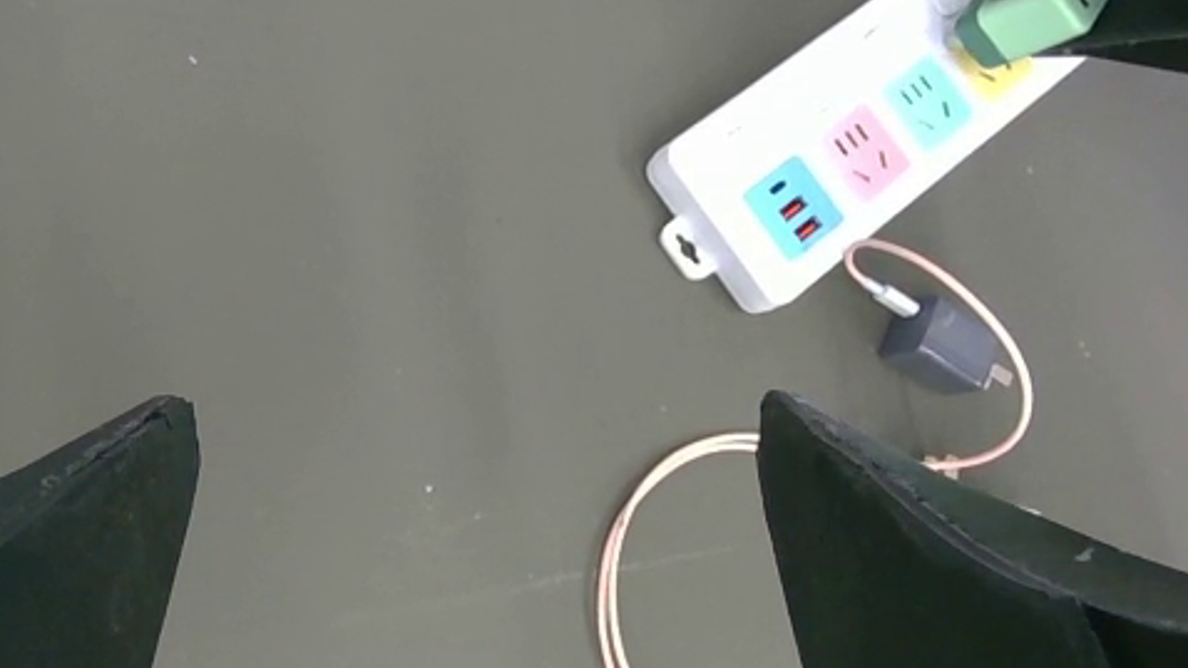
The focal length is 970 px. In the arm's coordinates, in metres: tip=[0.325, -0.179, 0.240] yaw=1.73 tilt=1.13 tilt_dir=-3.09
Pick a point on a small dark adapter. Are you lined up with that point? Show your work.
Small dark adapter: pixel (945, 351)
Spot straight below the gripper: (343, 488)
Error right in the picture: about 0.239 m
Error up in the picture: about 0.056 m
Picture right, in the arm's axes = (cos(yaw), sin(yaw)) = (cos(1.73), sin(1.73)) = (-0.159, 0.987)
Picture up, in the arm's axes = (-sin(yaw), cos(yaw)) = (-0.987, -0.159)
Move = error right * picture right + error up * picture up = 0.239 * (-0.159, 0.987) + 0.056 * (-0.987, -0.159) = (-0.093, 0.227) m
Target = tip + move = (0.325, -0.179) + (-0.093, 0.227) = (0.232, 0.048) m
Distance to move = sqrt((-0.093)^2 + 0.227^2) = 0.245 m
Lined up (within 0.02 m)? 0.245 >= 0.02, so no
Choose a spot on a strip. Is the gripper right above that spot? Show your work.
Strip: pixel (856, 170)
Spot straight below the gripper: (343, 488)
Error right in the picture: about 0.201 m
Error up in the picture: about 0.129 m
Picture right, in the arm's axes = (cos(yaw), sin(yaw)) = (cos(1.73), sin(1.73)) = (-0.159, 0.987)
Picture up, in the arm's axes = (-sin(yaw), cos(yaw)) = (-0.987, -0.159)
Move = error right * picture right + error up * picture up = 0.201 * (-0.159, 0.987) + 0.129 * (-0.987, -0.159) = (-0.159, 0.178) m
Target = tip + move = (0.325, -0.179) + (-0.159, 0.178) = (0.166, -0.001) m
Distance to move = sqrt((-0.159)^2 + 0.178^2) = 0.239 m
Lined up (within 0.02 m)? 0.239 >= 0.02, so no
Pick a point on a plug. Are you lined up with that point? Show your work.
Plug: pixel (1040, 21)
Spot straight below the gripper: (343, 488)
Error right in the picture: about 0.252 m
Error up in the picture: about 0.174 m
Picture right, in the arm's axes = (cos(yaw), sin(yaw)) = (cos(1.73), sin(1.73)) = (-0.159, 0.987)
Picture up, in the arm's axes = (-sin(yaw), cos(yaw)) = (-0.987, -0.159)
Move = error right * picture right + error up * picture up = 0.252 * (-0.159, 0.987) + 0.174 * (-0.987, -0.159) = (-0.212, 0.221) m
Target = tip + move = (0.325, -0.179) + (-0.212, 0.221) = (0.113, 0.042) m
Distance to move = sqrt((-0.212)^2 + 0.221^2) = 0.306 m
Lined up (within 0.02 m)? 0.306 >= 0.02, so no
